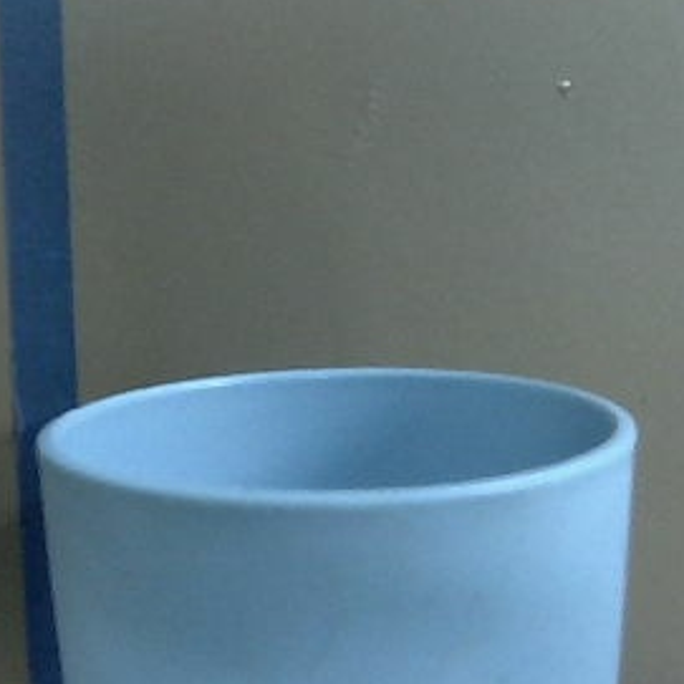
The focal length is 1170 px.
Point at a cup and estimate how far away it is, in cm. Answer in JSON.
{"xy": [342, 581], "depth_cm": 12.5}
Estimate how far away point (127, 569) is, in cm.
13.0
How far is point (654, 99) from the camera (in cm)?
21.8
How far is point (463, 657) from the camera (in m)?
0.13
